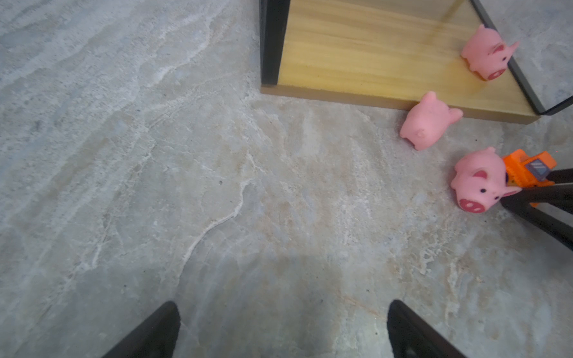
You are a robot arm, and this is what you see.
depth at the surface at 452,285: 150 mm
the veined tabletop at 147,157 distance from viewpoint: 144 mm
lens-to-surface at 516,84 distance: 244 mm
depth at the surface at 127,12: 192 mm
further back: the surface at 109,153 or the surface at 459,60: the surface at 459,60
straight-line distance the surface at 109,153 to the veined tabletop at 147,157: 23 mm
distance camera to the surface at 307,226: 146 mm
